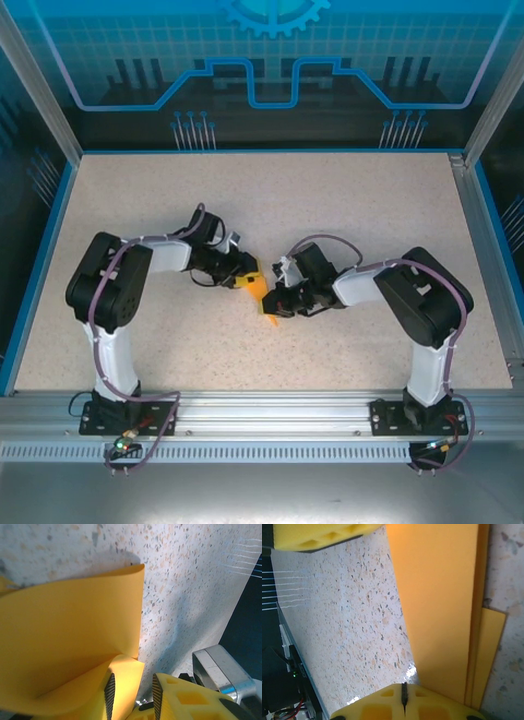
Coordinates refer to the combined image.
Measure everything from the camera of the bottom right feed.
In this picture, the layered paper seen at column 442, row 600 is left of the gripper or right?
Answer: right
